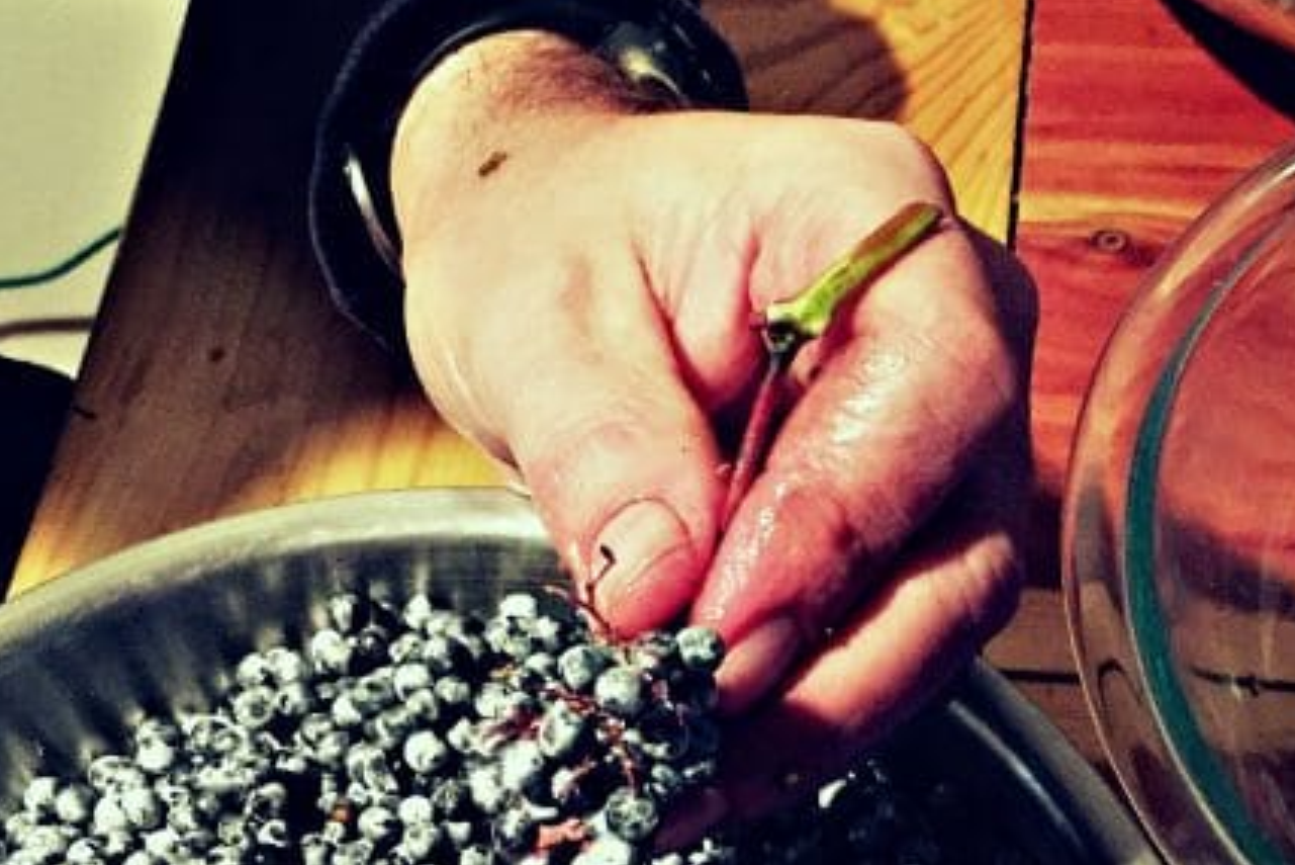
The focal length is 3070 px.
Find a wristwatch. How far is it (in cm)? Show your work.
Position in the image: (541, 13)
Endpoints: (338, 183), (677, 25)
Apparent size = √((677 − 338)² + (183 − 25)²) = 374 px
True size ≈ 6.8 cm
Distance from the camera = focal length × true size / apparent size = 3070 × 6.8 / 374 = 55.8 cm
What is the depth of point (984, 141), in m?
0.606
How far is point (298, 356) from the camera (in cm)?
59.4
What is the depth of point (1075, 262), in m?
0.590
